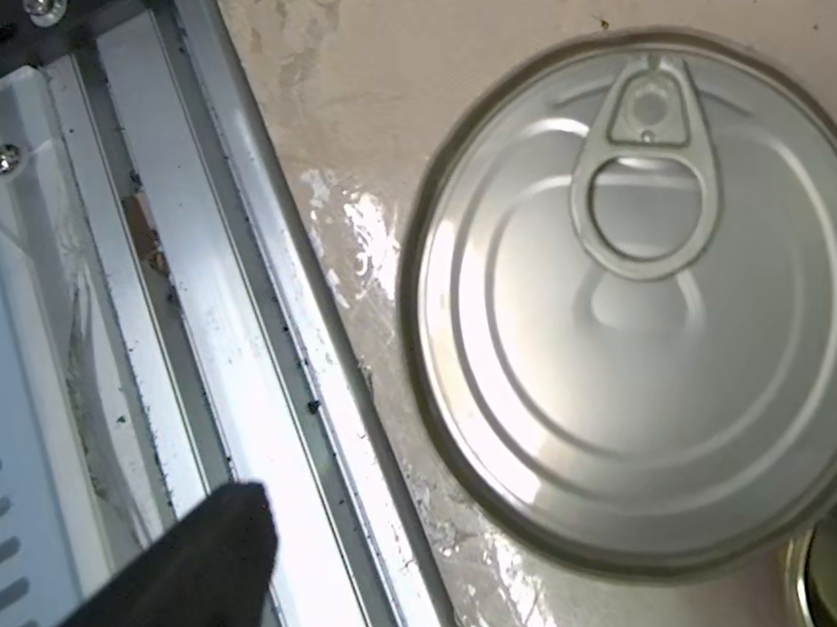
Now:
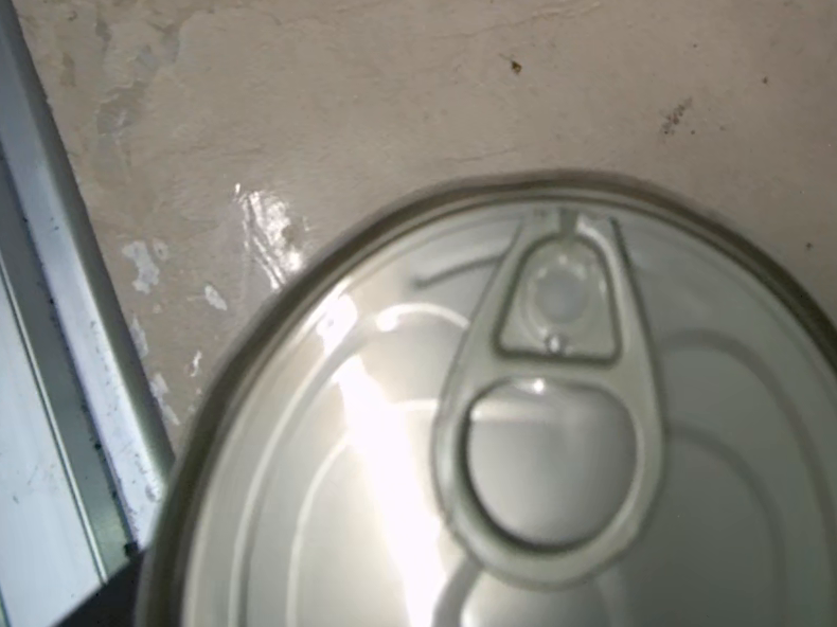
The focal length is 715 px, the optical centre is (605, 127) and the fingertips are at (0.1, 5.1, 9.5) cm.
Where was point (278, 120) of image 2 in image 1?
[416, 73]
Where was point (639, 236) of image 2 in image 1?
[702, 71]
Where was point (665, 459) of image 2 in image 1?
[720, 202]
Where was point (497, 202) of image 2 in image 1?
[605, 53]
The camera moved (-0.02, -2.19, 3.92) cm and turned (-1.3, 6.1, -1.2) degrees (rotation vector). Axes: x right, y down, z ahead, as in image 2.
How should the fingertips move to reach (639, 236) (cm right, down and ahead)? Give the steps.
Match in image 1: (702, 71)
Lens distortion: small
With the camera's turn undone = (702, 71) rotated by (1.3, -6.1, 1.2) degrees = (627, 56)
Shift in y = 56 - 236 = -180 px
Pixels from centre = 56 - 127 = -71 px
Depth = (focal length × move down - pixels from centre × move ahead) / shift = (715 × (-2.19) - (-71) × 3.92) / (-180) = (-1565.85 - (-278.32)) / (-180) = -1287.53 / (-180) = 7.2 cm
Right of the camera = (x - centre x) × depth / focal length = (639 - 605) × 7.2 / 715 = 0.3 cm
Down from the camera = (y - centre y) × depth / focal length = (236 - 127) × 7.2 / 715 = 1.1 cm
From the fingertips = (right, down, depth) - fingertips = (0.3, 1.1, 7.2) - (0.1, 5.1, 9.5) = (0.2, -4.0, -2.3) cm
Is that point where the fingertips would close? no
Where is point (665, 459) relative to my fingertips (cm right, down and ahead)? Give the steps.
Match in image 1: (720, 202)
Lens distortion: small
With the camera's turn undone = (720, 202) rotated by (1.3, -6.1, 1.2) degrees = (641, 186)
Shift in y = 186 - 459 = -273 px
Pixels from centre = 186 - 127 = 59 px
Depth = (focal length × move down - pixels from centre × move ahead) / shift = (715 × (-2.19) - 59 × 3.92) / (-273) = (-1565.85 - 231.28) / (-273) = -1797.13 / (-273) = 6.6 cm
Right of the camera ≈ 0.6 cm
Down from the camera ≈ 2.9 cm
From the fingertips = (right, down, depth) - fingertips = (0.6, 2.9, 6.6) - (0.1, 5.1, 9.5) = (0.5, -2.2, -2.9) cm
Is that point where the fingertips would close? no
